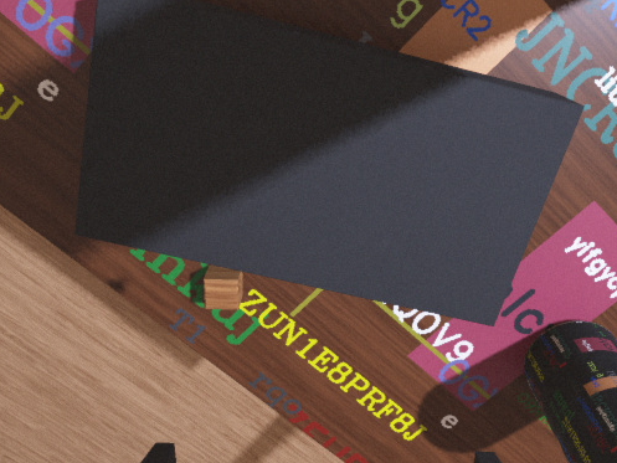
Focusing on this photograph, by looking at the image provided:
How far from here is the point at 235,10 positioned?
1.009 ft

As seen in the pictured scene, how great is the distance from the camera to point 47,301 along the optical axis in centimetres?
138.6

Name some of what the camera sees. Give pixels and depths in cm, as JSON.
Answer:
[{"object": "block", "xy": [222, 288], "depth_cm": 35.9}, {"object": "box", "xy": [312, 155], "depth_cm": 30.1}]

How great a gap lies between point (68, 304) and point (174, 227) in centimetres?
119.0

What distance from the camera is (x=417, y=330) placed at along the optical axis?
0.392 m

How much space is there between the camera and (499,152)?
0.974 ft

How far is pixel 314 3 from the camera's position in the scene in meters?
0.310

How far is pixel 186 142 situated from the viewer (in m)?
0.301

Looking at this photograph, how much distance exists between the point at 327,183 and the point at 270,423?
1.322 m

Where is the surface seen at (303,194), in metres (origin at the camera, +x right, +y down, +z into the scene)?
(-0.003, -0.020, 0.310)

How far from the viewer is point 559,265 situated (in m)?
0.369

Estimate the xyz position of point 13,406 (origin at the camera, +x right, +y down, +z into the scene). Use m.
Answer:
(-0.761, 0.450, 1.516)

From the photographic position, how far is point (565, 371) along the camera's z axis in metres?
0.347

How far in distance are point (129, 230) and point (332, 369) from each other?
17.4 centimetres
